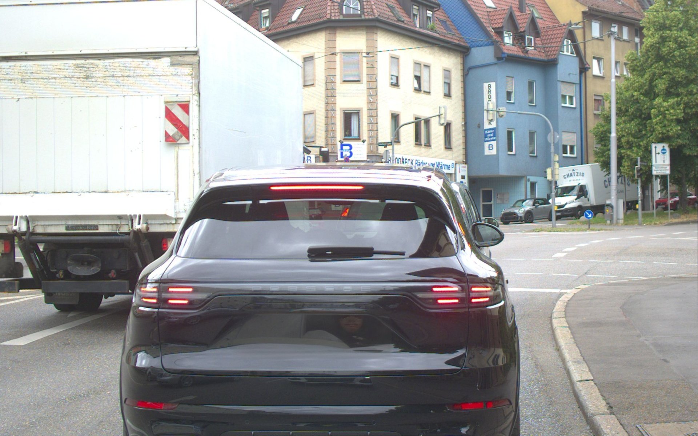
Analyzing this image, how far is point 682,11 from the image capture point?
65.3m

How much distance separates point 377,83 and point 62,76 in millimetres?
56671

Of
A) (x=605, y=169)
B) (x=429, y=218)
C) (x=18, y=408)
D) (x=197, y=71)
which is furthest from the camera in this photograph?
(x=605, y=169)

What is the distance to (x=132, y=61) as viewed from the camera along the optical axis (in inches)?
502

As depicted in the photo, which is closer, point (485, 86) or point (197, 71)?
point (197, 71)

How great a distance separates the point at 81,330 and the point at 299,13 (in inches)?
2392

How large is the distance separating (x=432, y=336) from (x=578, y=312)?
8886 millimetres

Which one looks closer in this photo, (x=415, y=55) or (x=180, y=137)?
(x=180, y=137)

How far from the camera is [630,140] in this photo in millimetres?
66429

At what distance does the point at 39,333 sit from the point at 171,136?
102 inches

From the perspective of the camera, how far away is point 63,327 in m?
13.6

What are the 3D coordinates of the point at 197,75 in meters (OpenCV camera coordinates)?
(-1.51, -1.40, 12.66)

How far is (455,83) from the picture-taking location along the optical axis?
7637 cm

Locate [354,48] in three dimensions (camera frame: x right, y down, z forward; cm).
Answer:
(42, -911, 6905)

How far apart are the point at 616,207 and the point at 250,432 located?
59427 millimetres

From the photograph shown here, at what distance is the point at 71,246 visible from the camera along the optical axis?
43.6ft

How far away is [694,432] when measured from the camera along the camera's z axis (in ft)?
24.1

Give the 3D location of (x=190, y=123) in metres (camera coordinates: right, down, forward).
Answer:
(-1.59, -0.91, 12.67)

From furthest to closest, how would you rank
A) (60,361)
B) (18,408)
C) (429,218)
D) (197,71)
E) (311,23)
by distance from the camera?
(311,23), (197,71), (60,361), (18,408), (429,218)

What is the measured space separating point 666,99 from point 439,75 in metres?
15.7

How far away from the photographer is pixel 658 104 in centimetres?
6404

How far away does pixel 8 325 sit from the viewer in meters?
13.9

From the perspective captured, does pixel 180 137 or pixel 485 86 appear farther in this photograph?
pixel 485 86
